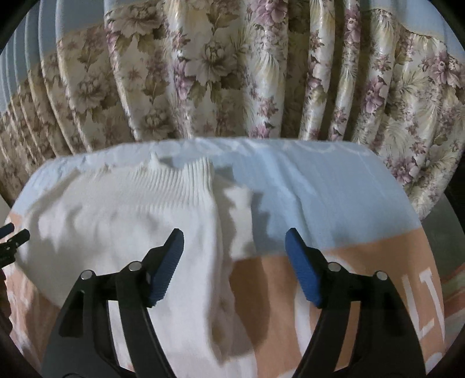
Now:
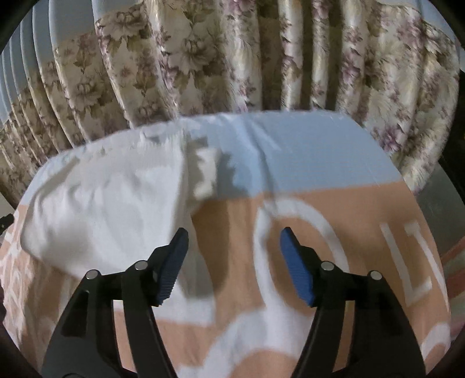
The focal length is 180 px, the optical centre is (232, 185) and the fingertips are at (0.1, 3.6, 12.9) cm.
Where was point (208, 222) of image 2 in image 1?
[247, 287]
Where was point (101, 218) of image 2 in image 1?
[110, 264]
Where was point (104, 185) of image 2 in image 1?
[110, 218]
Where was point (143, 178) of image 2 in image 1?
[158, 214]
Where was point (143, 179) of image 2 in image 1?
[159, 216]
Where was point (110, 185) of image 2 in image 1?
[117, 220]
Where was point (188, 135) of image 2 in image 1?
[211, 165]
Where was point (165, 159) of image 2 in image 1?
[185, 192]
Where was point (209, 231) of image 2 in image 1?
[250, 298]
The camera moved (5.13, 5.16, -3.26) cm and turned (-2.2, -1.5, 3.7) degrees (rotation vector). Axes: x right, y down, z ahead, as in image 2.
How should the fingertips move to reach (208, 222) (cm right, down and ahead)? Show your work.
Match in image 1: (247, 287)
Lens distortion: too large to triangulate
Estimated depth ~ 19.8 cm
Right of the camera ~ -2.8 cm
Down from the camera ~ 4.1 cm
Offset = (right, down, depth) - fingertips = (-2.8, 4.1, 19.8) - (0.1, 3.6, 12.9) = (-2.9, 0.5, 6.9) cm
Between the fingers? no
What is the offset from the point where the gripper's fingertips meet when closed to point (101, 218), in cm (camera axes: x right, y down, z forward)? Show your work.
Match in image 1: (110, 264)
Lens distortion: too large to triangulate
Estimated depth ~ 20.9 cm
Right of the camera ~ -19.3 cm
Down from the camera ~ 4.8 cm
Offset = (right, down, depth) - fingertips = (-19.3, 4.8, 20.9) - (0.1, 3.6, 12.9) = (-19.4, 1.2, 8.0) cm
Between the fingers? no
